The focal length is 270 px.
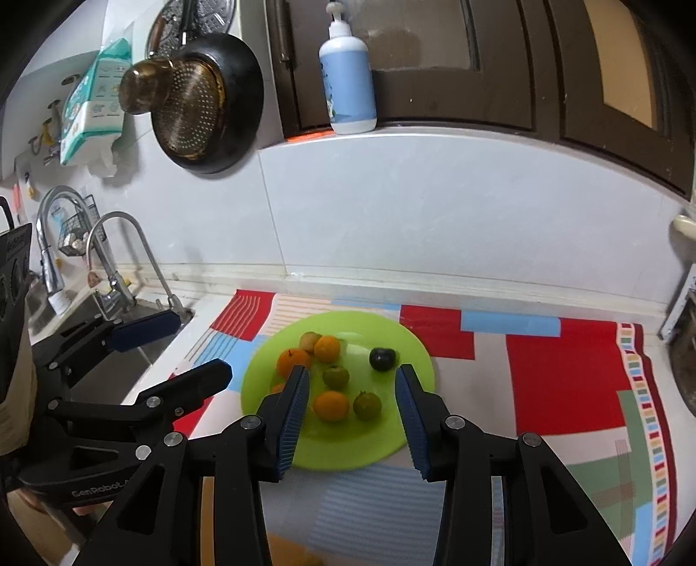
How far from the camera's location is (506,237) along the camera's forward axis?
288 mm

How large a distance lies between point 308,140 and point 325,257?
16.8 centimetres

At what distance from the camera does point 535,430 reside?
0.692 feet

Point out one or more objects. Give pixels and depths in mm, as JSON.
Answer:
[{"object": "glossy patchwork mat", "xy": [561, 375], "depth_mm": 252}, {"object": "dark plum", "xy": [382, 358], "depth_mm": 292}]

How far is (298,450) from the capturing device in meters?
0.22

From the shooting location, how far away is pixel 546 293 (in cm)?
30.7

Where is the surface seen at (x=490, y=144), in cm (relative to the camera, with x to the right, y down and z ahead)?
(15.1, -16.9, 22.8)

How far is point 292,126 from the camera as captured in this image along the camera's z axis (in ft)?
1.10

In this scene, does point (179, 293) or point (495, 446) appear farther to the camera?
point (179, 293)

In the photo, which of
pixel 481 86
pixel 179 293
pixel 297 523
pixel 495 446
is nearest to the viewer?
pixel 495 446

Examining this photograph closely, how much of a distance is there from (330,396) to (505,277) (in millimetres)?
270

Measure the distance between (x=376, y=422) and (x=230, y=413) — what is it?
172 millimetres

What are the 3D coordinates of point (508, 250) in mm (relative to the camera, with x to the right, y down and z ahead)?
(201, -63, 298)

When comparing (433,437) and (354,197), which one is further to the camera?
(354,197)

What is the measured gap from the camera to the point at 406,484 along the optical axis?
19.8cm

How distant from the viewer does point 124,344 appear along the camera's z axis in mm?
127

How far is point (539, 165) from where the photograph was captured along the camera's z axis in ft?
0.72

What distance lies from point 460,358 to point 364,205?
0.23 metres
